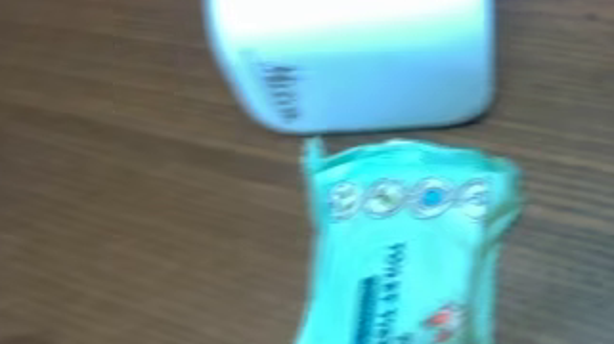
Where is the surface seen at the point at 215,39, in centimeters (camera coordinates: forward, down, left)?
(21.0, -4.4, 3.0)

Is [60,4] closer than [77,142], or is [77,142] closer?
[77,142]

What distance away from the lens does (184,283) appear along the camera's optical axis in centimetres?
23.8

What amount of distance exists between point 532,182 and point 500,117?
1.11 inches

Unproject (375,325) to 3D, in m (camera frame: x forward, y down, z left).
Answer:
(0.204, 0.051, -0.023)

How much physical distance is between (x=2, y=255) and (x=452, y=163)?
190mm

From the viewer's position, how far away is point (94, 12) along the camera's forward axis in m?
0.308

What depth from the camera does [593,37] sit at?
227 millimetres

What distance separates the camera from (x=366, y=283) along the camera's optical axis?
8.36 inches

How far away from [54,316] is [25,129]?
0.300 ft

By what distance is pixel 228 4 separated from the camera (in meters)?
0.201

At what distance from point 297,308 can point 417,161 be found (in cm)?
6.9

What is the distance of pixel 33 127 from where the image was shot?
0.291m

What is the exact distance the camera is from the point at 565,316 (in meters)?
0.193

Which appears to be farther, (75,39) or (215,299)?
(75,39)

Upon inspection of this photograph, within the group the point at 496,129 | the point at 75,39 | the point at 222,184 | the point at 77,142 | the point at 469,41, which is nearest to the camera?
the point at 469,41

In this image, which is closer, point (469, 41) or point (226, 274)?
point (469, 41)

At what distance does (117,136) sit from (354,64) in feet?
0.400

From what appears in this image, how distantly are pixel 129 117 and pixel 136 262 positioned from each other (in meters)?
0.067

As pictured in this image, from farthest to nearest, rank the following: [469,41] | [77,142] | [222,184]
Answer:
[77,142], [222,184], [469,41]

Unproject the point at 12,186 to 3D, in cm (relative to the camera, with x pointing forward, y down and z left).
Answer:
(28.1, 0.7, 12.8)

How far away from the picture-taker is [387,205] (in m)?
0.223

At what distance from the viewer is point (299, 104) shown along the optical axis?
0.745 feet
